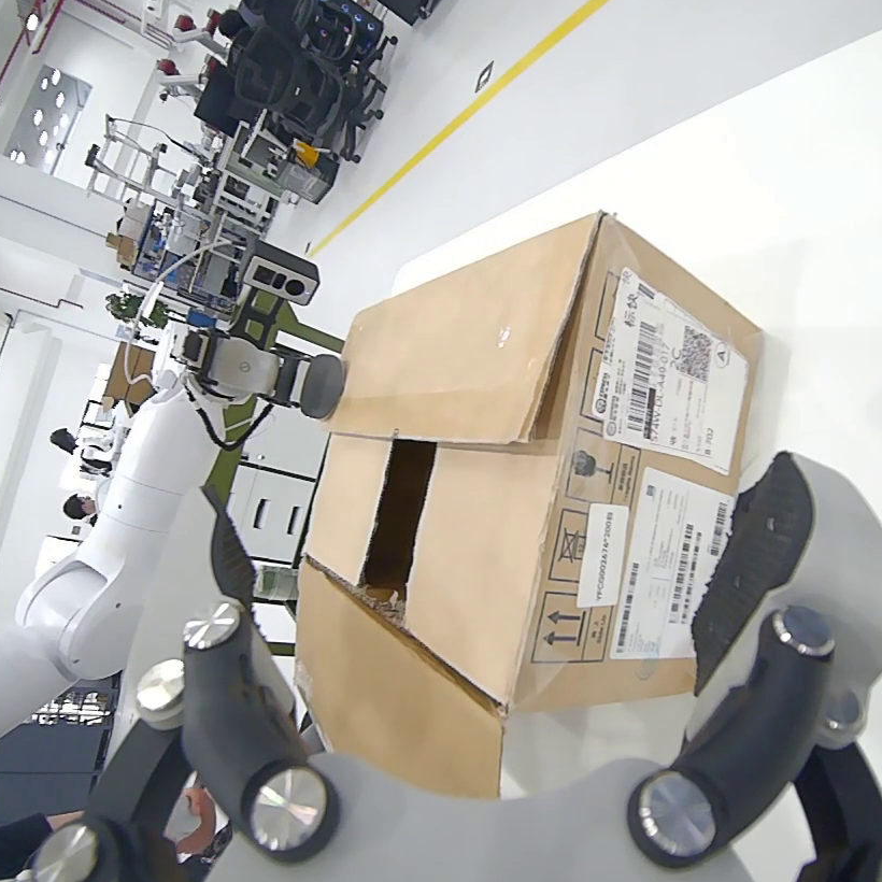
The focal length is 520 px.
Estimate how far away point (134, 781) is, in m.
0.068
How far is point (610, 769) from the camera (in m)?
0.062
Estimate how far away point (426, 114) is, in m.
2.799
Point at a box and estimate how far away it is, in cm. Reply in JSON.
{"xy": [527, 492], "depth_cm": 23.7}
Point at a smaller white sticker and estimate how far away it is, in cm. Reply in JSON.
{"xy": [603, 551], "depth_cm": 24.6}
